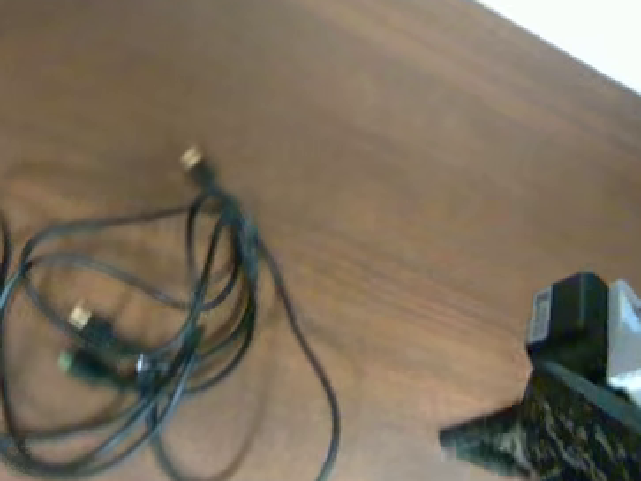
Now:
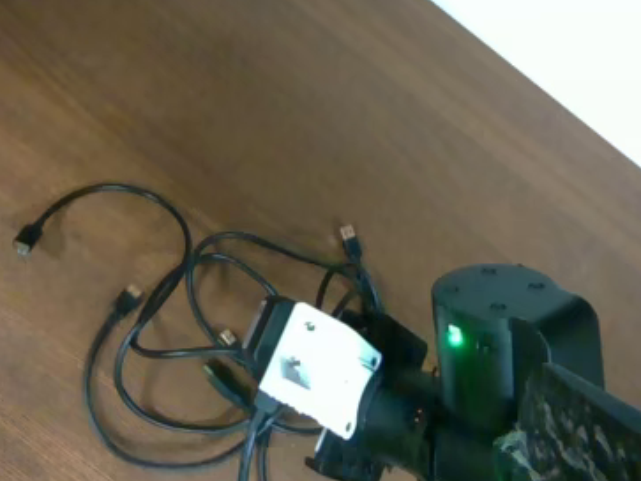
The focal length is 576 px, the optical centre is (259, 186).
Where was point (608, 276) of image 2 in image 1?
[476, 126]
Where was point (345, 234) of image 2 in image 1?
[189, 160]
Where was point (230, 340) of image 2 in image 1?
[84, 318]
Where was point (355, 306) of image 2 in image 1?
[226, 239]
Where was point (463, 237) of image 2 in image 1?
[325, 125]
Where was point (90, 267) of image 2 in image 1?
out of view
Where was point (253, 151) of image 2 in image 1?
[59, 87]
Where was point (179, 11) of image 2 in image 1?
out of view
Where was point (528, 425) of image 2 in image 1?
on the gripper
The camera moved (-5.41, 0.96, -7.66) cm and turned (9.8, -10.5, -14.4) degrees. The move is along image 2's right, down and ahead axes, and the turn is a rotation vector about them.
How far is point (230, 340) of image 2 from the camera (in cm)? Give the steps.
Match in image 1: (84, 318)
Lens distortion: small
With the camera's turn undone = (84, 318) rotated by (-9.8, 10.5, 14.4) degrees = (149, 382)
Shift in x = 149 - 230 = -81 px
Pixels from centre = 149 - 259 = -110 px
Depth = (focal length * move right - pixels from centre * move ahead) / shift = (576 * (-5.41) - (-110) * (-7.66)) / (-81) = (-3116.16 - 842.6) / (-81) = -3958.76 / (-81) = 48.9 cm
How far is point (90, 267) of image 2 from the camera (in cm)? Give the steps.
Match in image 1: out of view, so can't triangulate
Depth ~ 47.9 cm
